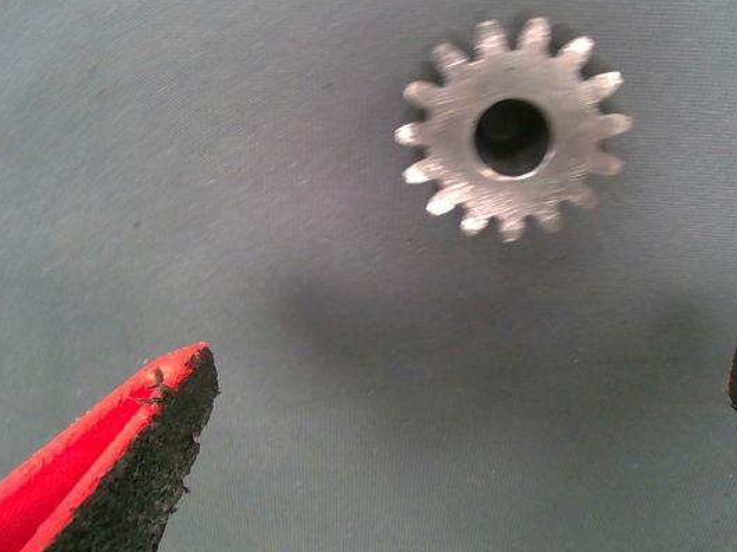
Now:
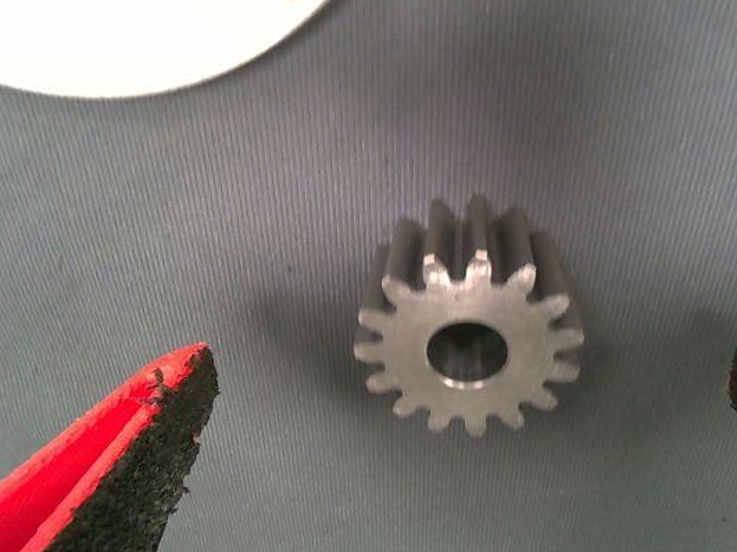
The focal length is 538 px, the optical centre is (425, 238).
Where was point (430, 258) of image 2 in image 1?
[489, 21]
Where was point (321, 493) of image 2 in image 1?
[333, 355]
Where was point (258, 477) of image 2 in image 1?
[271, 334]
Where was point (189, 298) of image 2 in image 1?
[224, 117]
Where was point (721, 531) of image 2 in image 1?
[730, 414]
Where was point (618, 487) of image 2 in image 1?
[633, 358]
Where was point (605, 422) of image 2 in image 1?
[627, 280]
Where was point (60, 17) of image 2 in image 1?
out of view
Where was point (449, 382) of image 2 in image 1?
[491, 171]
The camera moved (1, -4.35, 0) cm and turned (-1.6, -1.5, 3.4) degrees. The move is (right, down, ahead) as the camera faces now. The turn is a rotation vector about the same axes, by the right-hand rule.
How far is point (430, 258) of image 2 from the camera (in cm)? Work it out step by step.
Match in image 1: (489, 21)
Lens distortion: small
With the camera's turn undone = (489, 21) rotated by (1.6, 1.5, -3.4) degrees = (491, -1)
Disparity in y = -1 − 258 = -259 px
Pixels from centre = -1 − 238 = -239 px
Depth = (focal length × move down − pixels from centre × move ahead) / disparity = (538 × (-4.35) − (-239) × 0) / (-259) = (-2340.3 − 0) / (-259) = -2340.3 / (-259) = 9.0 cm
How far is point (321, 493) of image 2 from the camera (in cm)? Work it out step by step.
Match in image 1: (333, 355)
Lens distortion: small
With the camera's turn undone = (333, 355) rotated by (1.6, 1.5, -3.4) degrees = (354, 344)
Disparity in y = 344 − 493 = -149 px
Pixels from centre = 344 − 238 = 106 px
Depth = (focal length × move down − pixels from centre × move ahead) / disparity = (538 × (-4.35) − 106 × 0) / (-149) = (-2340.3 − 0) / (-149) = -2340.3 / (-149) = 15.7 cm
